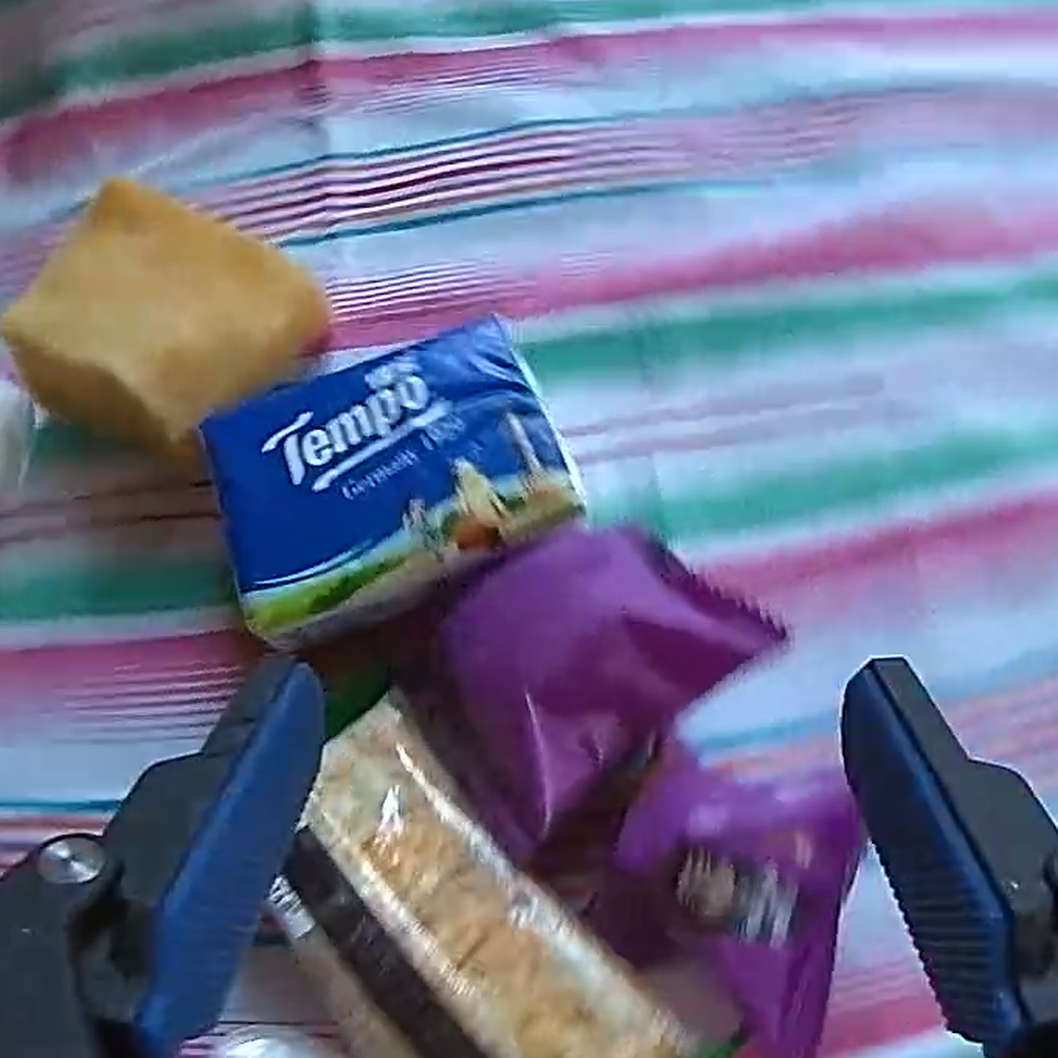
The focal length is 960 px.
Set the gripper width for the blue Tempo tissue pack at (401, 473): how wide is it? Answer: approximately 2.9 inches
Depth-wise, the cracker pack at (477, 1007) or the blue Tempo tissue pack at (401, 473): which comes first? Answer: the cracker pack
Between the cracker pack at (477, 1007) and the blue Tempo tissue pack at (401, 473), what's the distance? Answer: approximately 4.1 inches
